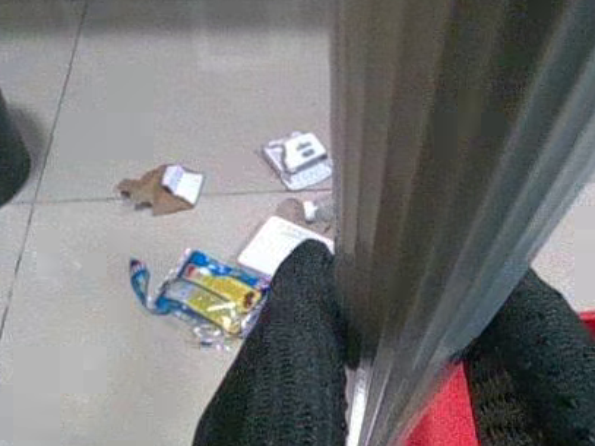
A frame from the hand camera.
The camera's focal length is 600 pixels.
<question>Estimate the camera's range to the point at x=108, y=117. Use millimetres.</question>
<answer>1022 millimeters</answer>
<question>Please report the distance between the lens and the point at x=22, y=437. Use millimetres.</question>
<answer>725 millimeters</answer>
<question>Which object lies further away from the lens, the point at x=124, y=271 or the point at x=584, y=363?</question>
<answer>The point at x=124, y=271</answer>
<question>I wonder if the point at x=310, y=354 is further away from the camera than the point at x=319, y=250.</question>
<answer>No</answer>
<question>Camera distance of the point at x=244, y=277? Use millimetres.</question>
<answer>819 millimeters</answer>
